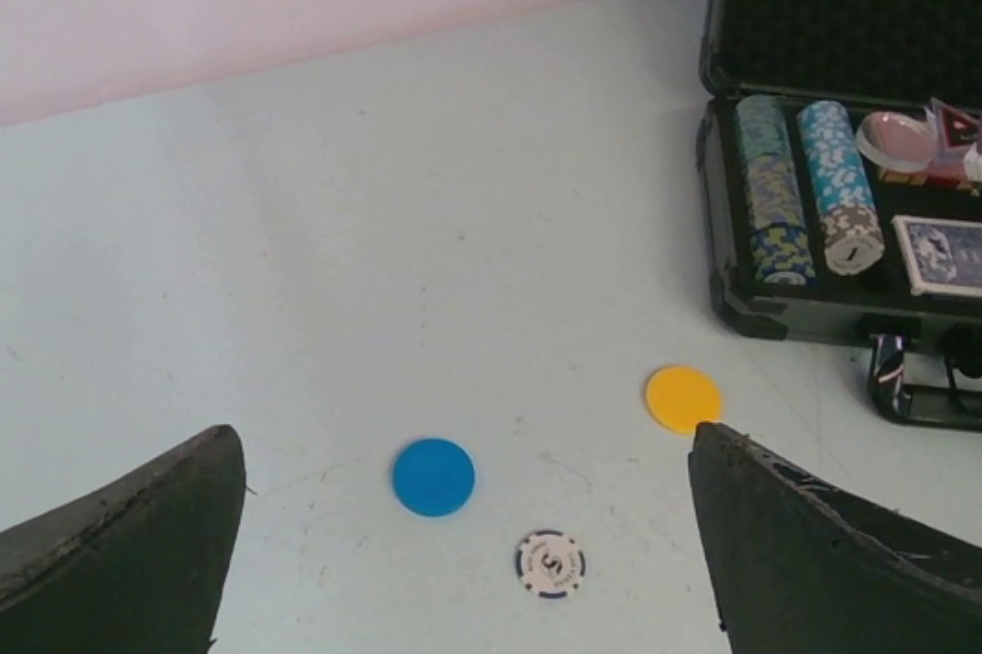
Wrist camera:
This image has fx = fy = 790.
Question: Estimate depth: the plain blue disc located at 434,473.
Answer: 48.3 centimeters

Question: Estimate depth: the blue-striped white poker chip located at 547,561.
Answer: 45.6 centimeters

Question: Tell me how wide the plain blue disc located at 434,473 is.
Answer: 4.9 centimeters

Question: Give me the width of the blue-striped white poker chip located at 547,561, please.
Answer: 3.9 centimeters

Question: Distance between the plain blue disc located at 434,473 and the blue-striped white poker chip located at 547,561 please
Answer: 8.6 centimeters

